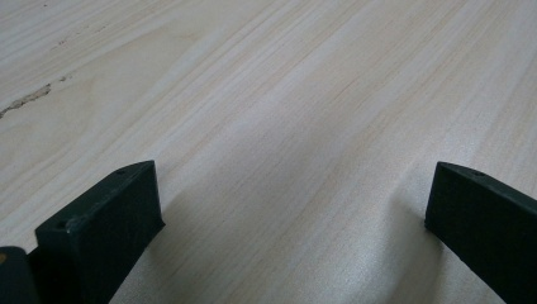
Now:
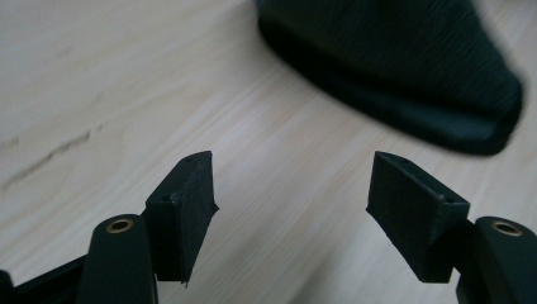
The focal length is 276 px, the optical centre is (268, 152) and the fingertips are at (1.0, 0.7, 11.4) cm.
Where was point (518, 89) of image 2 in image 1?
out of view
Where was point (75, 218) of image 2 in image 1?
[31, 193]
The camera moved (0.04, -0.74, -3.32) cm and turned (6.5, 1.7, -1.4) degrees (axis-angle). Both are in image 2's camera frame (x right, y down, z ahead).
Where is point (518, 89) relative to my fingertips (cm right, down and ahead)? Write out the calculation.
Match in image 1: out of view, so can't triangulate
Estimated depth ≈ 18.6 cm
Right of the camera ≈ 17.0 cm
Down from the camera ≈ -4.3 cm
Offset = (right, down, depth) − fingertips = (17.0, -4.3, 18.6) − (1.0, 0.7, 11.4) = (16.0, -5.0, 7.2) cm
Between the fingers? no
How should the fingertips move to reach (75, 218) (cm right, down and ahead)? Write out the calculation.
Match in image 1: (31, 193)
Lens distortion: small
Corrected for the turn = (31, 193) rotated by (-6.5, -1.7, 1.4) degrees = (9, 221)
Shift in x = 9 − 75 = -66 px
Pixels from centre = 9 − 268 = -259 px
Depth = (focal length × move right − pixels from centre × move ahead) ÷ shift = (276 × 0.04 − (-259) × (-3.32)) ÷ (-66) = (11.04 − 859.88) ÷ (-66) = -848.84 ÷ (-66) = 12.9 cm
Right of the camera = (x − centre x) × depth ÷ focal length = (75 − 268) × 12.9 ÷ 276 = -9.0 cm
Down from the camera = (y − centre y) × depth ÷ focal length = (218 − 152) × 12.9 ÷ 276 = 3.1 cm
Offset = (right, down, depth) − fingertips = (-9.0, 3.1, 12.9) − (1.0, 0.7, 11.4) = (-10.0, 2.4, 1.5) cm
Between the fingers? no
